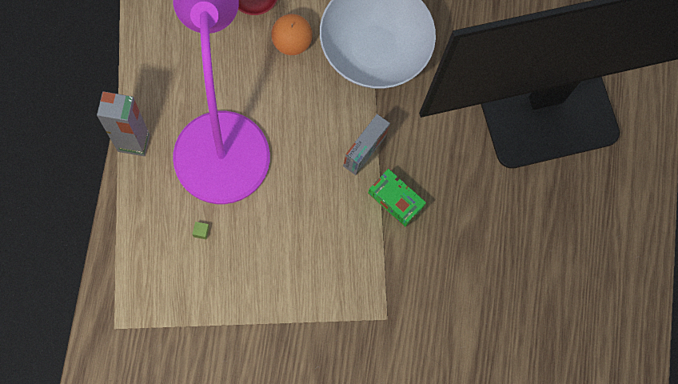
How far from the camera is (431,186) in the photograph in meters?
1.615

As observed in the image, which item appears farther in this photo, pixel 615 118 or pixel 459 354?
pixel 615 118

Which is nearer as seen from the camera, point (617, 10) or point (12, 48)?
point (617, 10)

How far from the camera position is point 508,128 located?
64.49 inches

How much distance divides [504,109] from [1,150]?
1237 millimetres

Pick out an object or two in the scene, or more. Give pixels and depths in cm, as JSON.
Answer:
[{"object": "bowl", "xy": [377, 40], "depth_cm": 167.0}, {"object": "box", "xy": [366, 144], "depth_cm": 154.8}]

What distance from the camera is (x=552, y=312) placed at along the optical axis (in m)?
1.572

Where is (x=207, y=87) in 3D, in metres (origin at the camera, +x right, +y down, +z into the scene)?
(-0.188, -0.149, 1.371)

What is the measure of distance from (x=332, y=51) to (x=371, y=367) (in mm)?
533

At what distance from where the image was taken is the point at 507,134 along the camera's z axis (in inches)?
64.39

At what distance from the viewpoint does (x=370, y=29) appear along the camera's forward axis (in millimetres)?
1675

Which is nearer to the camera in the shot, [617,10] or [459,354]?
[617,10]

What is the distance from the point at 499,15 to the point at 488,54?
44.5 centimetres

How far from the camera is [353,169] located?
1586mm

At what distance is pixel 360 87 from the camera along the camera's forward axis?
1651 mm

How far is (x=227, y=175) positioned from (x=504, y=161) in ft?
1.526

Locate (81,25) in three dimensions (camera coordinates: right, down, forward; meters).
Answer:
(-0.628, -0.407, 2.346)

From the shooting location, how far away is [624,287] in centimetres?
158.9
